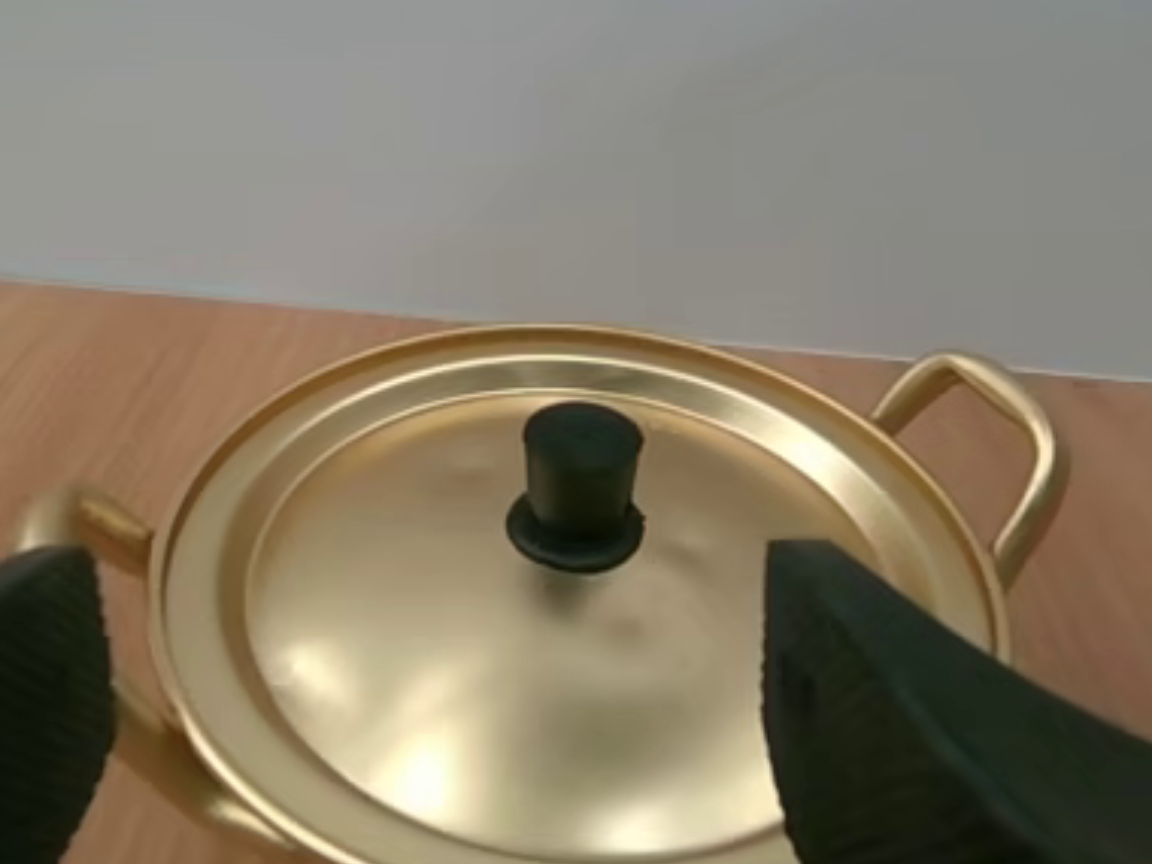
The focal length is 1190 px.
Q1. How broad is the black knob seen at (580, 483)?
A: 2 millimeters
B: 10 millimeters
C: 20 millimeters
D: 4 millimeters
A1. C: 20 millimeters

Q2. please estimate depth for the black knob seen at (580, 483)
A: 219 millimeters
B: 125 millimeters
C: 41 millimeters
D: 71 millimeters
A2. A: 219 millimeters

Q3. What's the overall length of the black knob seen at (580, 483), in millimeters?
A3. 32 millimeters

